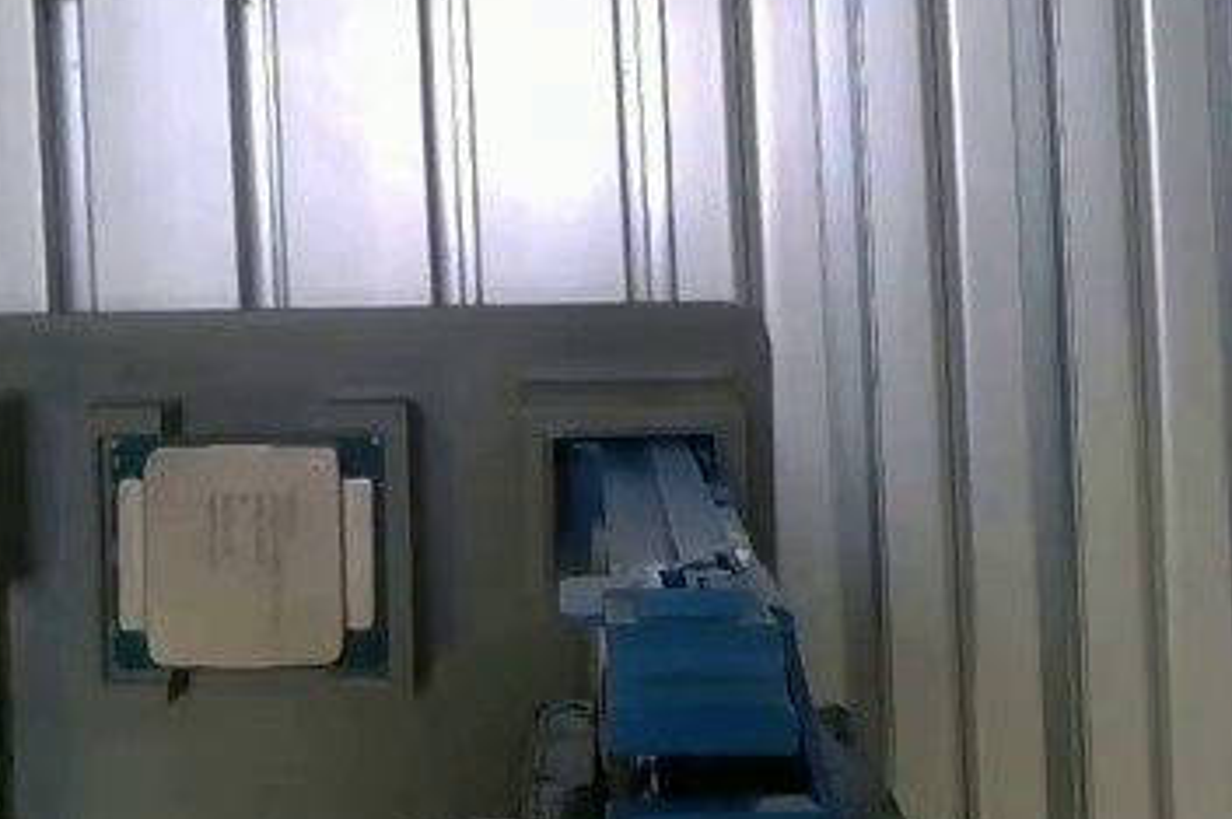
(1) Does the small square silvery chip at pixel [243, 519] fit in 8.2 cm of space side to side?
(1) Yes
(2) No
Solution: 1
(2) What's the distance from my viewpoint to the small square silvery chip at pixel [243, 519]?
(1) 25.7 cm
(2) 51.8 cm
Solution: 1
